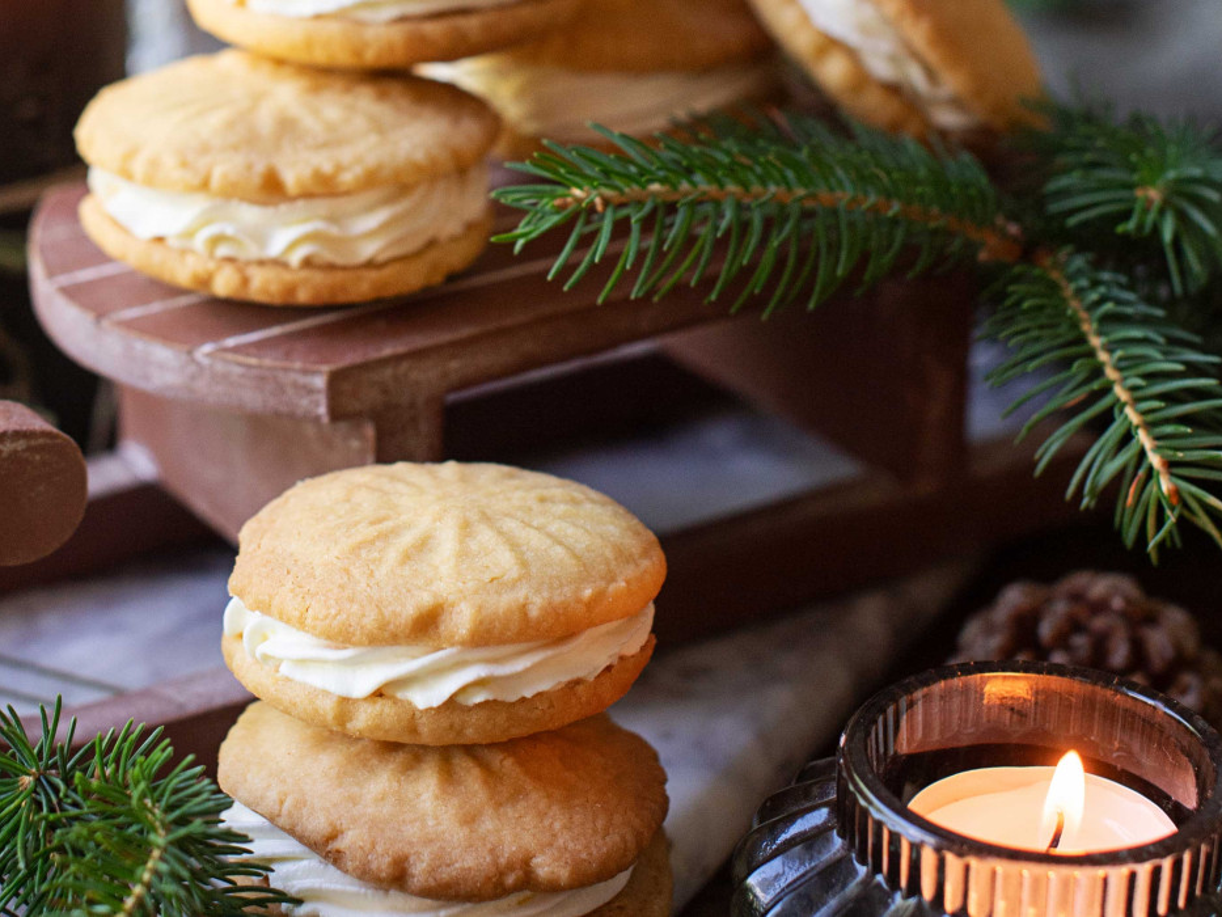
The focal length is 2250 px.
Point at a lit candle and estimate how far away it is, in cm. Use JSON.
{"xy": [1044, 808], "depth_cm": 29.3}
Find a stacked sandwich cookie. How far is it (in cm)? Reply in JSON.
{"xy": [284, 178], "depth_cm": 35.5}
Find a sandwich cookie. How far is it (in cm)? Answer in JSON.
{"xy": [440, 604], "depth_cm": 30.1}
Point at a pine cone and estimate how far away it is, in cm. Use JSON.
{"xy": [1104, 637], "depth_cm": 37.3}
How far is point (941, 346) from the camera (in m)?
0.423
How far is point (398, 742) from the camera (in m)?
0.313
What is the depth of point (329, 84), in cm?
37.7
